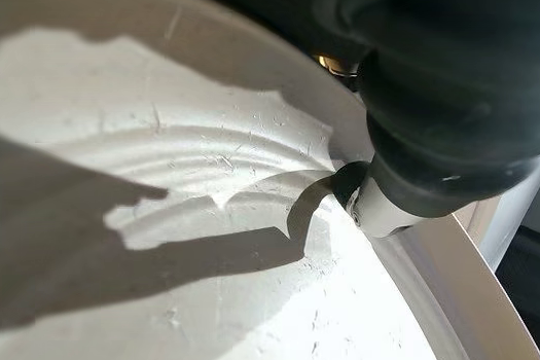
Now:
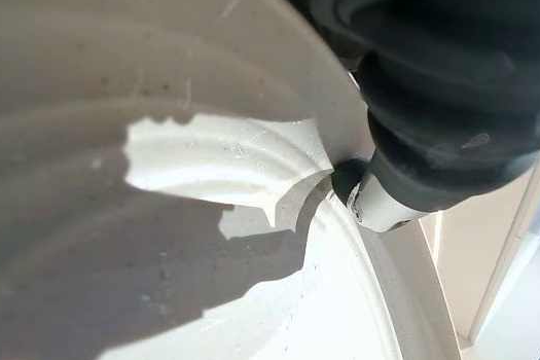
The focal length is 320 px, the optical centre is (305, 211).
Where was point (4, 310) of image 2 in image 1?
out of view
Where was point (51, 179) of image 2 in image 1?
out of view
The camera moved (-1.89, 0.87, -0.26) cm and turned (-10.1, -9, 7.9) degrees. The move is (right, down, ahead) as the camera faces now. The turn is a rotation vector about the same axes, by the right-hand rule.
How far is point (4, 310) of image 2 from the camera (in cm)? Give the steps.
In image 1: out of view, so can't triangulate
Depth by eye ≈ 5.2 cm
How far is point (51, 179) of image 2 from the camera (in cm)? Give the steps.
In image 1: out of view, so can't triangulate
Depth by eye ≈ 5.8 cm
